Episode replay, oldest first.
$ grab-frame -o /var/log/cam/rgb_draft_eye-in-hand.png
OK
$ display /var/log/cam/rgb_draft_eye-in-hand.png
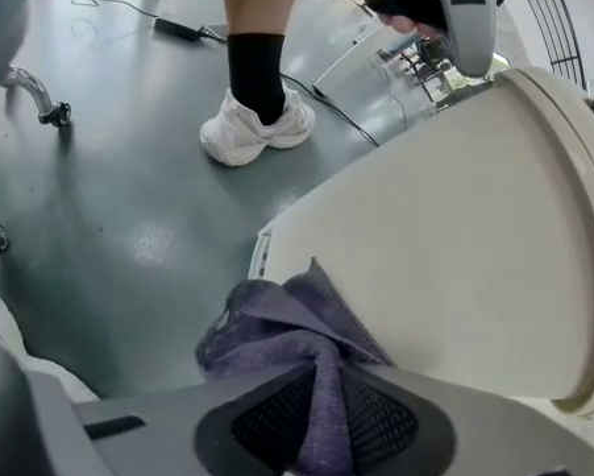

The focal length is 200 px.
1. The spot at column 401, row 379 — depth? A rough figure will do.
65 mm
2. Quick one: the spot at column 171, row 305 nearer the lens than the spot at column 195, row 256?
Yep
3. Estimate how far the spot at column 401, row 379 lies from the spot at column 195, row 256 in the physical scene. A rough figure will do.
306 mm
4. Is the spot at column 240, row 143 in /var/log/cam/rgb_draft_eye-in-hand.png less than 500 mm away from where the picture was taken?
Yep
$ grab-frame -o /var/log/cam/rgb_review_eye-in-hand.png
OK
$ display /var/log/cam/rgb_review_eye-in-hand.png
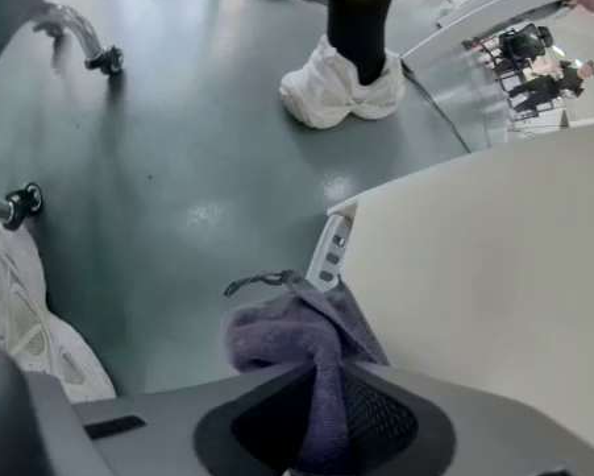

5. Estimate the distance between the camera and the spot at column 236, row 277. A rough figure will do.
244 mm
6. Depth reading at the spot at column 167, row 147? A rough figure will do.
226 mm
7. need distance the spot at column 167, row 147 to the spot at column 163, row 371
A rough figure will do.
274 mm
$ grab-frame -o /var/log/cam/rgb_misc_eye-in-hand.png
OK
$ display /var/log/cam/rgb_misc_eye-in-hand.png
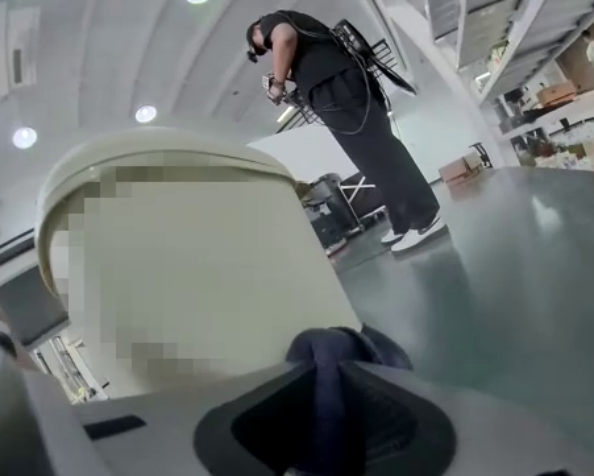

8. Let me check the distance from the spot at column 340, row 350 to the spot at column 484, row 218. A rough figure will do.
1070 mm
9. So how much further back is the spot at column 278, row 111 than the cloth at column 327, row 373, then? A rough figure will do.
7221 mm
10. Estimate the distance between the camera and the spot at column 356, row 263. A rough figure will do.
1312 mm
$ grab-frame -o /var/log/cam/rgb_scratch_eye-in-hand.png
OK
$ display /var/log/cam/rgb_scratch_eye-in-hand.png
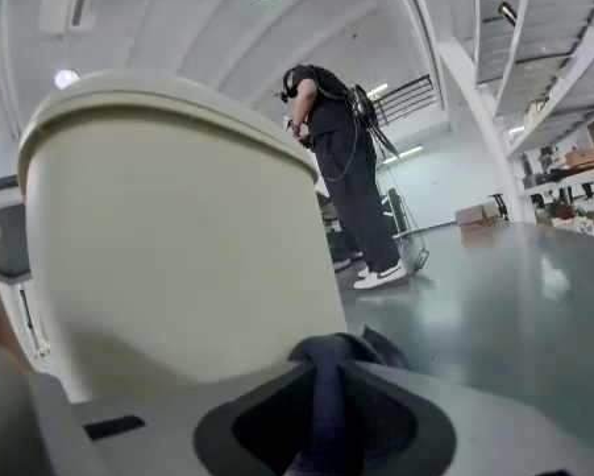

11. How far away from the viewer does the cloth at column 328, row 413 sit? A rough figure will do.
80 mm
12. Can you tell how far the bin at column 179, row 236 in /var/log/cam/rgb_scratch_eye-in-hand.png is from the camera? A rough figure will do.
93 mm
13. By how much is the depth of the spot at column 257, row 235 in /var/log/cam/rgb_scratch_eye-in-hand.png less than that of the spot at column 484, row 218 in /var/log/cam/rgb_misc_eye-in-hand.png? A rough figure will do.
577 mm
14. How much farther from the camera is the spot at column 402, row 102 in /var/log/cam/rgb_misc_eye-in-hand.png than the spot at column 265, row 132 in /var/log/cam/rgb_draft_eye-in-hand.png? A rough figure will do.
4027 mm
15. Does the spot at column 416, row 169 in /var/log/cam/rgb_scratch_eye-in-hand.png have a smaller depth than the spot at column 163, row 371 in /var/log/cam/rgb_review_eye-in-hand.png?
Nope
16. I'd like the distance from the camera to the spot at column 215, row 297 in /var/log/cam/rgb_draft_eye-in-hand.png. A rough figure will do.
291 mm
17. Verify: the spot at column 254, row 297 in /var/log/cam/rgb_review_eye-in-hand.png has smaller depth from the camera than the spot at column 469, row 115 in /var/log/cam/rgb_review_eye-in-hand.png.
Yep
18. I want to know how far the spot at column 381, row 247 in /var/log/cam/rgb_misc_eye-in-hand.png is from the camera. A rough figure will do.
1322 mm
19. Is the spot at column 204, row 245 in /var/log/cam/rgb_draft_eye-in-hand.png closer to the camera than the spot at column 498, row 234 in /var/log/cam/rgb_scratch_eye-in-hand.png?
Yep
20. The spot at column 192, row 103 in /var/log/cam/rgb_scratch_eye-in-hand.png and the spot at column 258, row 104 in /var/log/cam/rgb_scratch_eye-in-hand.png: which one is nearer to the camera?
The spot at column 192, row 103 in /var/log/cam/rgb_scratch_eye-in-hand.png
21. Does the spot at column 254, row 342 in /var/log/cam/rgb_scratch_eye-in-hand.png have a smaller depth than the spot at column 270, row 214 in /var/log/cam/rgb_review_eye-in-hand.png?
Yep
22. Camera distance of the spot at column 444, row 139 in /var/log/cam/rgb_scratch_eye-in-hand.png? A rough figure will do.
4191 mm
